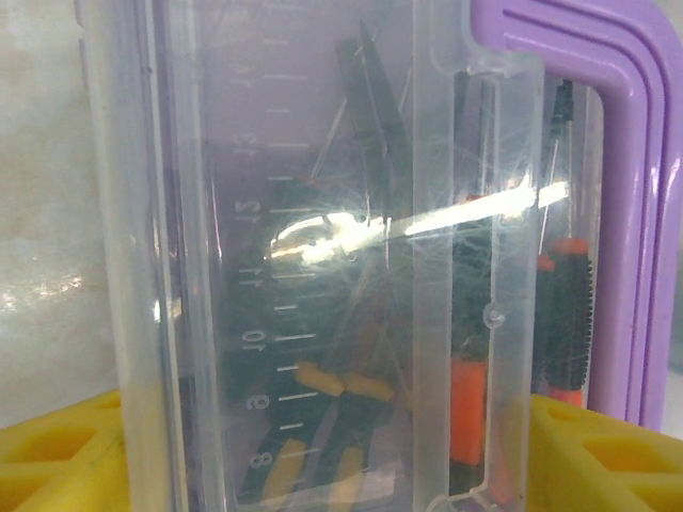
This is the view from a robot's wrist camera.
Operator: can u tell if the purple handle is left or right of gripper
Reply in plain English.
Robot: In this image, the purple handle sits on the gripper's right.
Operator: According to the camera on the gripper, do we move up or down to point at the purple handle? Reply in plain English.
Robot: In my own camera frame, to point at the purple handle I have to go up.
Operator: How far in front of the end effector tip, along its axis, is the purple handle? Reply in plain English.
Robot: In the gripper's forward direction, the gap from the tips to the purple handle measures 31 mm.
